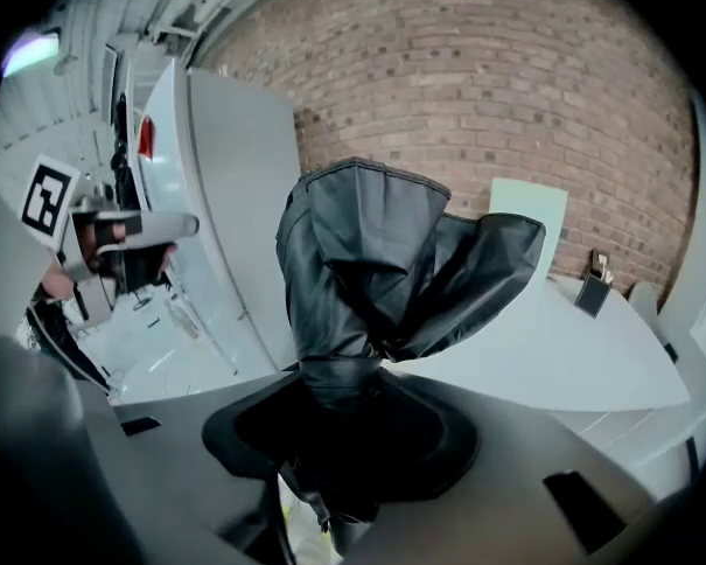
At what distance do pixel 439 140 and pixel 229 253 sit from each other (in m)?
0.831

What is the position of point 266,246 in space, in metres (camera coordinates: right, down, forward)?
(-0.333, -0.138, 0.632)

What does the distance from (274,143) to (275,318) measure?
0.731 metres

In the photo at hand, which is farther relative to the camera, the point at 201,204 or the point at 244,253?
the point at 244,253

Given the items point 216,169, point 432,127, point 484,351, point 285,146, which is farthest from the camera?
point 285,146

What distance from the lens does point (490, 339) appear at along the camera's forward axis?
338mm

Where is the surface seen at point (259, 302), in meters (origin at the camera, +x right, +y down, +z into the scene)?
(-0.362, 0.080, 0.634)

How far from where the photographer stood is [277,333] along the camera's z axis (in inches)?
29.23

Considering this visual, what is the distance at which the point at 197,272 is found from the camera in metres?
0.504

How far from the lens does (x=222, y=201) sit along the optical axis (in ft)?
1.408

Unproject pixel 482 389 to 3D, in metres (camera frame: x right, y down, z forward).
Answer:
(0.237, 0.194, 0.254)

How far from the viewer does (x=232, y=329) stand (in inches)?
24.27

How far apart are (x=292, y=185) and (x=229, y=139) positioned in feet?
1.102

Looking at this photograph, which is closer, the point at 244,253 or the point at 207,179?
the point at 207,179

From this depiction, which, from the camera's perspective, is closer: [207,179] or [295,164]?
[207,179]

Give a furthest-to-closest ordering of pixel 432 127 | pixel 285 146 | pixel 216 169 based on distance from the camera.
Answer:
pixel 285 146 > pixel 432 127 > pixel 216 169

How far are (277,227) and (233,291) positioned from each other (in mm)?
309

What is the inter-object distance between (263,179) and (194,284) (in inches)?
20.13

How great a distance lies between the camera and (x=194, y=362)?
102.6 cm

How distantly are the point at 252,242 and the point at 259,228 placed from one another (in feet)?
0.200

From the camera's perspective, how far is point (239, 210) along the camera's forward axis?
1.625ft

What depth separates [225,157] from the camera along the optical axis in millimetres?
398

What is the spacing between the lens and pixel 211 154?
0.355 m
